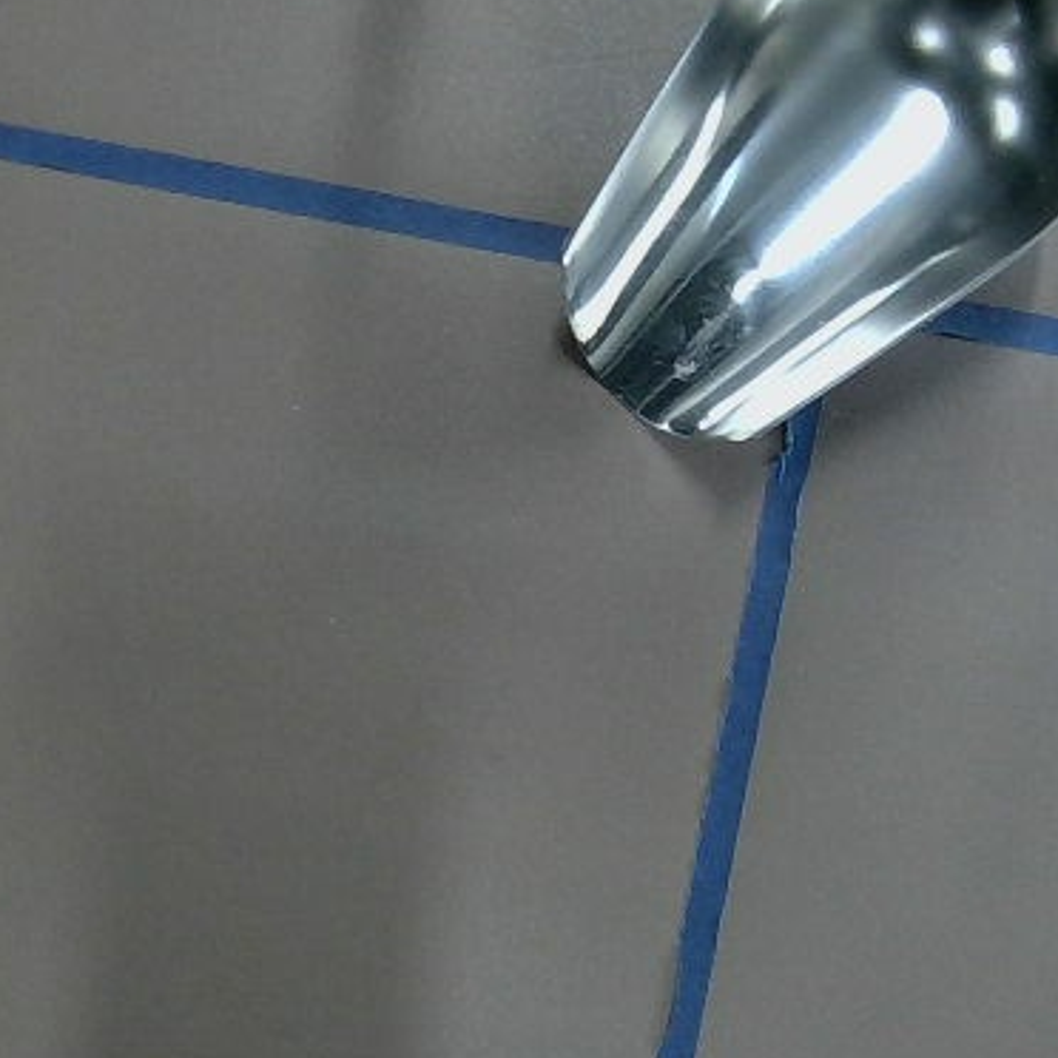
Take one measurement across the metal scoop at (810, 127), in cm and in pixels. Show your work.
Actual size ≈ 9.5 cm
Edges: (692, 49), (1010, 258)
Size in the image = √((1010 - 692)² + (258 - 49)²) = 381 px
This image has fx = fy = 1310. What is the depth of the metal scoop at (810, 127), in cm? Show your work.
Depth = focal length · actual size / size in the image = 1310 · 9.5 / 381 = 32.7 cm
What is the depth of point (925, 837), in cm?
35.4
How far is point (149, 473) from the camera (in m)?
0.360
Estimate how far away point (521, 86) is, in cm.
35.7
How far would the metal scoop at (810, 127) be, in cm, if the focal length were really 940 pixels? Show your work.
Depth = focal length · actual size / size in the image = 940 · 9.5 / 381 = 23.4 cm
